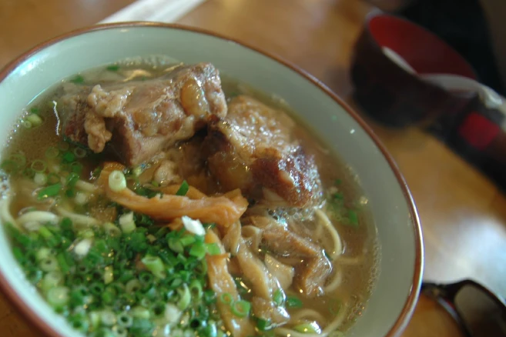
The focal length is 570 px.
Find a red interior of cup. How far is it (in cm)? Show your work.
Position in the image: (418, 47)
Opposite edges: (370, 21), (476, 78)
Size in pixels = √((476 − 370)² + (78 − 21)²) = 120 px
Physical size ≈ 8.8 cm
Depth = focal length × physical size / size in pixels = 570 × 8.8 / 120 = 41.8 cm
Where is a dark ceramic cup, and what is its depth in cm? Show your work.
Position in the image: (401, 83)
Opposite edges: (358, 38), (457, 114)
Size in pixels = √((457 − 358)² + (114 − 38)²) = 125 px
Physical size ≈ 7.9 cm
Depth = focal length × physical size / size in pixels = 570 × 7.9 / 125 = 36.0 cm
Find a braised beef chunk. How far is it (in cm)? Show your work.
Position in the image: (144, 112)
Opposite edges: (62, 131), (224, 95)
Size in pixels = √((224 − 62)² + (131 − 95)²) = 166 px
Physical size ≈ 7.7 cm
Depth = focal length × physical size / size in pixels = 570 × 7.7 / 166 = 26.4 cm
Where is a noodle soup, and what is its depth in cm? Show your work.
Position in the image: (187, 229)
Opposite edges: (2, 155), (366, 300)
Size in pixels = √((366 − 2)² + (300 − 155)²) = 392 px
Physical size ≈ 17.2 cm
Depth = focal length × physical size / size in pixels = 570 × 17.2 / 392 = 25.0 cm
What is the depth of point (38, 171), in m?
0.253
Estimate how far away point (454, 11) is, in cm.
50.0
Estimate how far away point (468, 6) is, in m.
0.496
